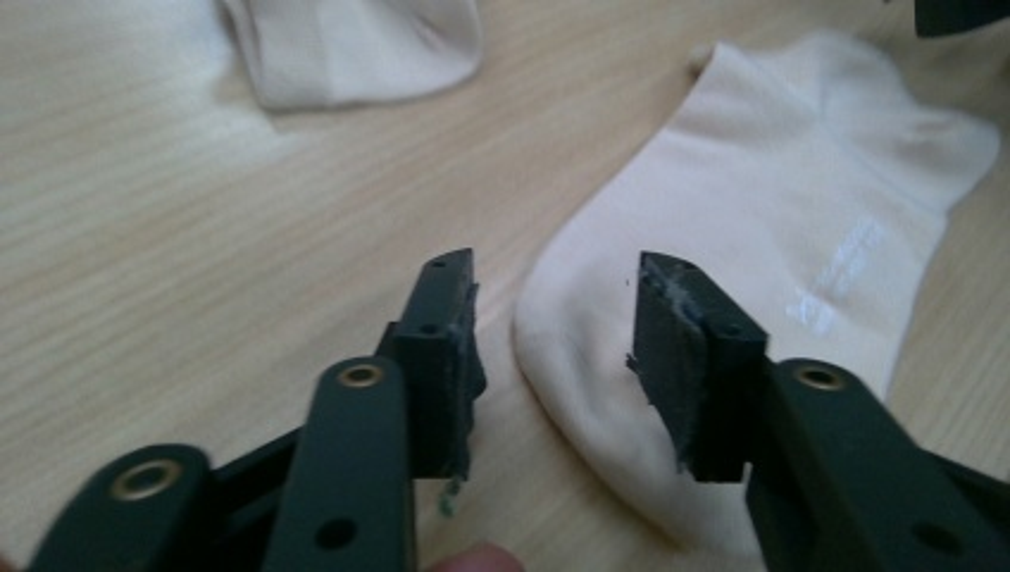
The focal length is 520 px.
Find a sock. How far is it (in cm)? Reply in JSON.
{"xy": [796, 179], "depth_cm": 15.5}
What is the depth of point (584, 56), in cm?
18.0
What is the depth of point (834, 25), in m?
0.212
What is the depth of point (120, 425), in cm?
10.1
